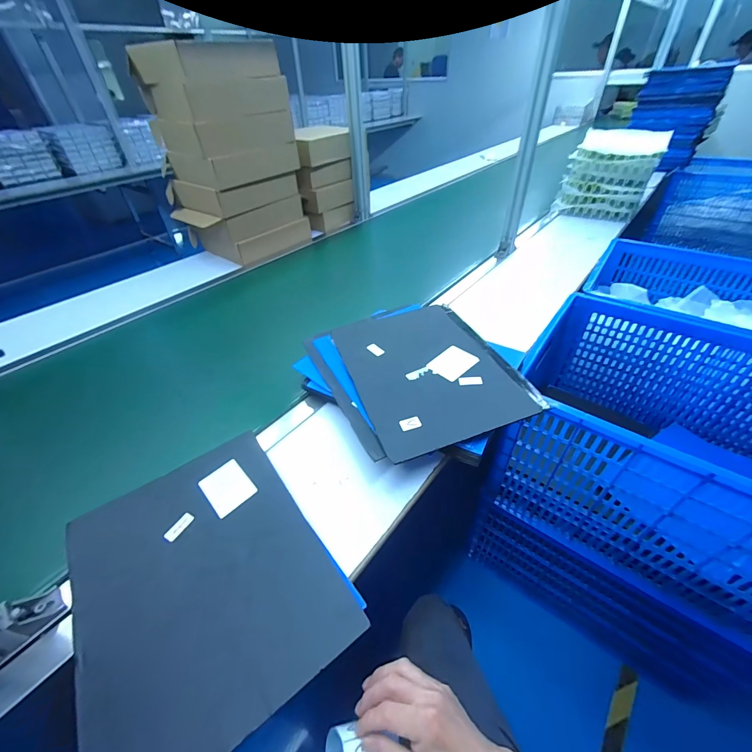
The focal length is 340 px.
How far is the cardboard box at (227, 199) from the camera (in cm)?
120.3
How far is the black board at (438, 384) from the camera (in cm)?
63.6
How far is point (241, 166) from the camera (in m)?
1.12
